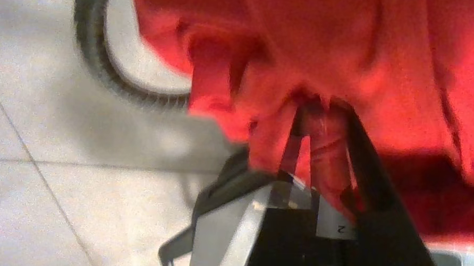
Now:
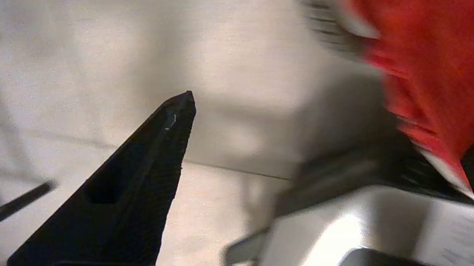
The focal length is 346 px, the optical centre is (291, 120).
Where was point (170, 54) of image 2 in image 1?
[86, 69]
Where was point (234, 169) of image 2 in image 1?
[169, 169]
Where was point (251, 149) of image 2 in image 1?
[183, 150]
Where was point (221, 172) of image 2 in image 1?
[158, 174]
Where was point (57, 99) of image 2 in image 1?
out of view
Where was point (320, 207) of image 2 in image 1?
[229, 205]
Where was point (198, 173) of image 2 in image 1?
[137, 177]
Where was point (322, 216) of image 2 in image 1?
[232, 212]
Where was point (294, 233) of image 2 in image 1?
[213, 229]
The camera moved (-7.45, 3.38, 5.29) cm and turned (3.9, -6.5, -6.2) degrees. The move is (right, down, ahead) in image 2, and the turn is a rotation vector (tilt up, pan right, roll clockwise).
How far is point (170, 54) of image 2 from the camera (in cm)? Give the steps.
Same point in image 1: (86, 69)
Lens distortion: small
Corrected for the turn = (86, 69) rotated by (-3.9, 6.5, 6.2) degrees = (142, 77)
Disparity in x = 142 - 170 = -28 px
Pixels from centre = 142 - 291 = -149 px
Depth = (focal length * move right - pixels from centre * move ahead) / disparity = (346 * (-7.45) - (-149) * 5.29) / (-28) = (-2577.7 - (-788.21)) / (-28) = -1789.49 / (-28) = 63.9 cm
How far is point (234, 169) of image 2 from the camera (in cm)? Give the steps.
Same point in image 1: (169, 169)
Lens distortion: small
Corrected for the turn = (169, 169) rotated by (-3.9, 6.5, 6.2) degrees = (205, 180)
Disparity in x = 205 - 234 = -29 px
Pixels from centre = 205 - 291 = -86 px
Depth = (focal length * move right - pixels from centre * move ahead) / disparity = (346 * (-7.45) - (-86) * 5.29) / (-29) = (-2577.7 - (-454.94)) / (-29) = -2122.76 / (-29) = 73.2 cm
